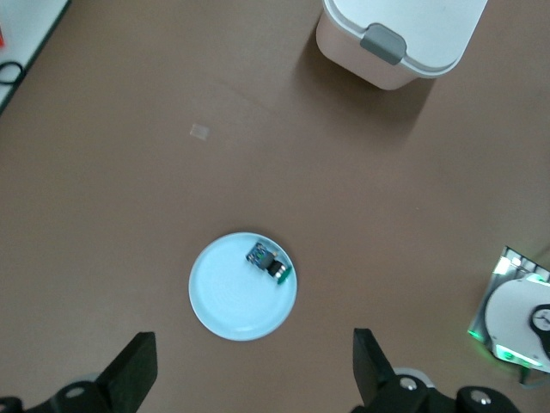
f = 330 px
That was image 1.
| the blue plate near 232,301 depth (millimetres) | 583 |
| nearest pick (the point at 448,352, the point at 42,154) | point at 42,154 |
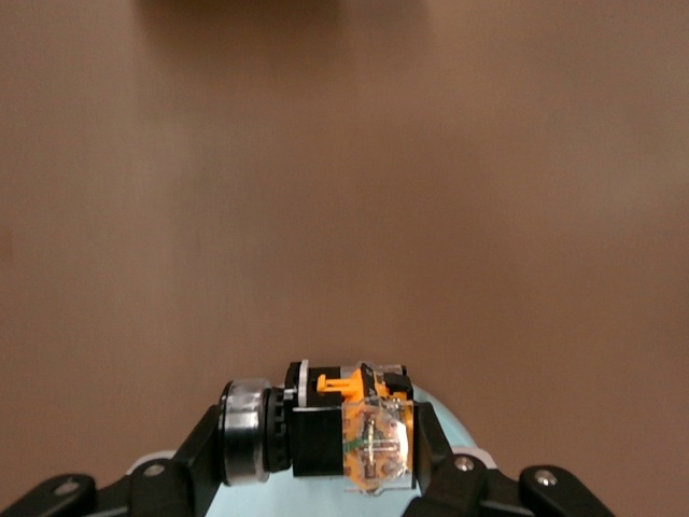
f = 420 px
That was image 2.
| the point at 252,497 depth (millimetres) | 238 |
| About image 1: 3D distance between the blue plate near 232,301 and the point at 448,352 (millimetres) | 437 |
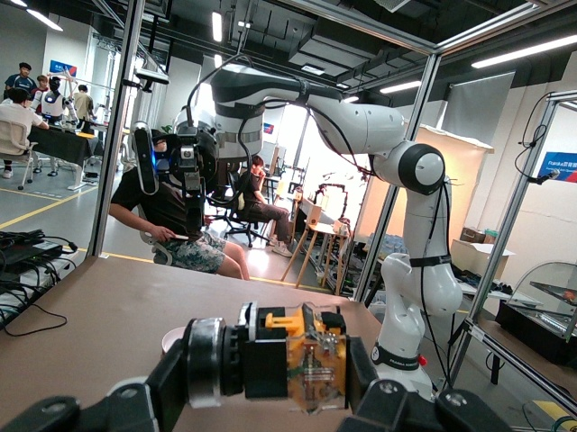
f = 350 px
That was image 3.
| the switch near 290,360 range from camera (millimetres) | 134 |
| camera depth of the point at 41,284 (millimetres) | 1069 |
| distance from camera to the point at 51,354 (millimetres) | 809 |
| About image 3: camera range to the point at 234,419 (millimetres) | 755 |
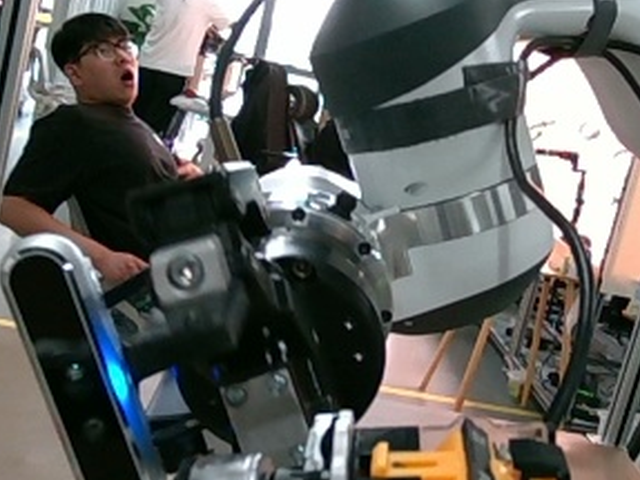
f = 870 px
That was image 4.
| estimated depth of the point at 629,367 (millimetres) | 1605 |
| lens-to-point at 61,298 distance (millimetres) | 237 |
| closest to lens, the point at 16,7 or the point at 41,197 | point at 16,7 |
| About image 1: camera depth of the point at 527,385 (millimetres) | 675 |
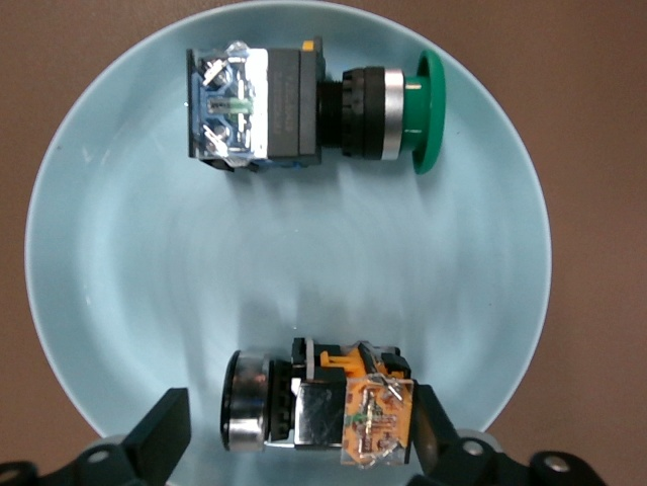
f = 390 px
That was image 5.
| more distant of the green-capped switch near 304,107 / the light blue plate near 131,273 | light blue plate |
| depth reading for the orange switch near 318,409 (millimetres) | 135 |
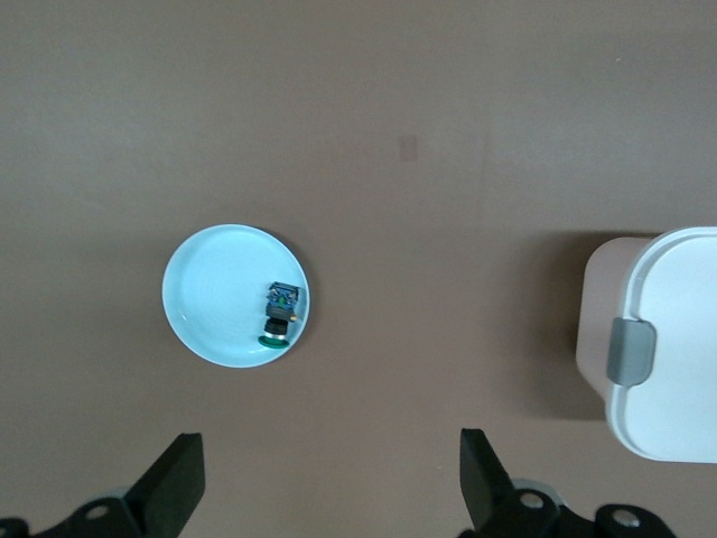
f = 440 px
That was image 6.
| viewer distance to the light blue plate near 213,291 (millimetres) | 558 |
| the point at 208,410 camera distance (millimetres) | 592 |
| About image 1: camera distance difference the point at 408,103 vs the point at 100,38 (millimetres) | 85 |
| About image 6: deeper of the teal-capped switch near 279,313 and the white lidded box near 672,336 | teal-capped switch |
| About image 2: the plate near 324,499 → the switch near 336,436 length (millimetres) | 141 |
